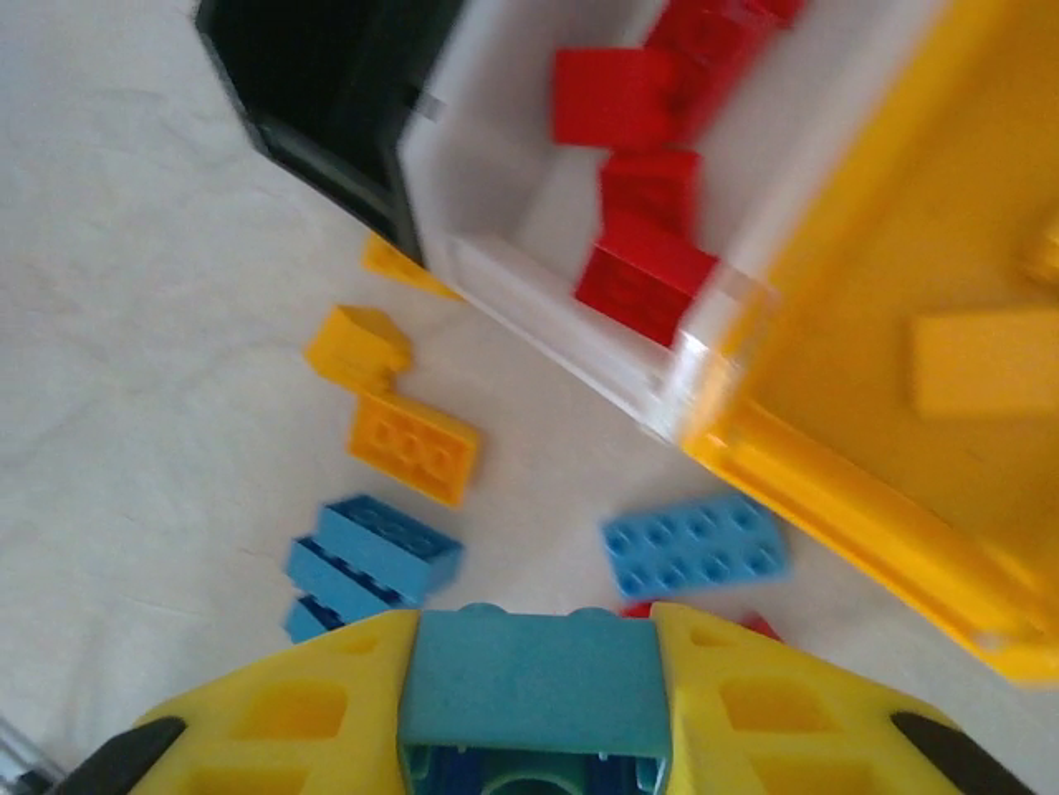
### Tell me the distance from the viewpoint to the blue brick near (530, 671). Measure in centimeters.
7.7 cm.

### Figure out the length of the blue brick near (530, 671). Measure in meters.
I make the blue brick near (530, 671) about 0.028 m.

